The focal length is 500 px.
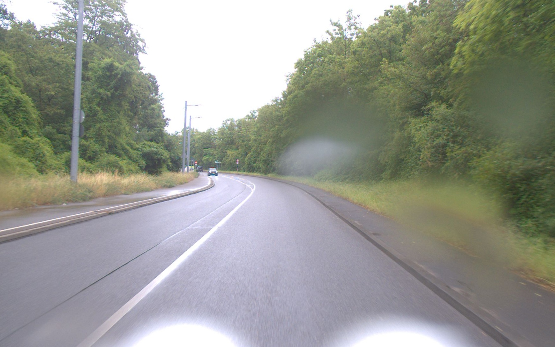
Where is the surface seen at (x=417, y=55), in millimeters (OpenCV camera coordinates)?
(6725, -5402, 23840)

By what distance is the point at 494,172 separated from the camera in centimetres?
1192

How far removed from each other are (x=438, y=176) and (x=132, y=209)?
1403 centimetres

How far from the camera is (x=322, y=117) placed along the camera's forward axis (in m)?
58.4

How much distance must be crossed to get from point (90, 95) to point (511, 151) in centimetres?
3363

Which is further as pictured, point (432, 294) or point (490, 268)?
point (490, 268)

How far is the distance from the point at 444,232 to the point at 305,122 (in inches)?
2263

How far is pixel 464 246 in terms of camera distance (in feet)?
30.7

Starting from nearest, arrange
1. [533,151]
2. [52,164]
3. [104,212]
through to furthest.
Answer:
[533,151]
[104,212]
[52,164]

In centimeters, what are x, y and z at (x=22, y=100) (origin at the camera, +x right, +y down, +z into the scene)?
(-1720, -468, 3401)

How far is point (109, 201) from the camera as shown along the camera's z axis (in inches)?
833

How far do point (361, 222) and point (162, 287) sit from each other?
8445 millimetres

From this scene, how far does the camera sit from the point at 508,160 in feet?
39.8

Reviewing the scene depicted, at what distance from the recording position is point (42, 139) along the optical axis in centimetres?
3581

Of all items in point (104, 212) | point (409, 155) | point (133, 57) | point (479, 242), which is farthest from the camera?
point (133, 57)

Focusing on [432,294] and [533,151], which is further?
[533,151]

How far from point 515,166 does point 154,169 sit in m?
36.5

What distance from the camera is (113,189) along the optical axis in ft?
80.6

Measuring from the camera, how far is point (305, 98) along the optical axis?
186 feet

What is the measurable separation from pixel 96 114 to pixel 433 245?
112 feet

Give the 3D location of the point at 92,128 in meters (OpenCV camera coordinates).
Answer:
(-14.25, -3.28, 38.84)

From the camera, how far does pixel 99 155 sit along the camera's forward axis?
38078mm

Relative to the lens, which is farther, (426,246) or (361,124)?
(361,124)
